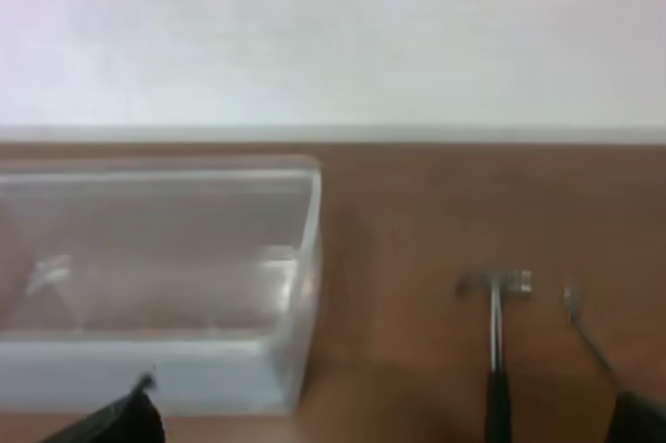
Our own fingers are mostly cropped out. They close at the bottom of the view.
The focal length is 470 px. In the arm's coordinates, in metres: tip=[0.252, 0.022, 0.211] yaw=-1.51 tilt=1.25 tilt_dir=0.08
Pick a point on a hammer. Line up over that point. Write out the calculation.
Hammer: at (500, 368)
Going straight down, the gripper lands: below the picture
Offset right in the picture: about 0.077 m
Offset up in the picture: about 0.163 m
Picture right, in the arm's axes = (cos(yaw), sin(yaw)) = (cos(-1.51), sin(-1.51)) = (0.061, -0.998)
Picture up, in the arm's axes = (-sin(yaw), cos(yaw)) = (0.998, 0.061)
Move = offset right * picture right + offset up * picture up = 0.077 * (0.061, -0.998) + 0.163 * (0.998, 0.061) = (0.167, -0.067) m
Goal = tip + move = (0.252, 0.022) + (0.167, -0.067) = (0.419, -0.045) m
Length of the move = sqrt(0.167^2 + (-0.067)^2) = 0.180 m
Lined up before the move (within 0.02 m)? 0.180 >= 0.02, so no
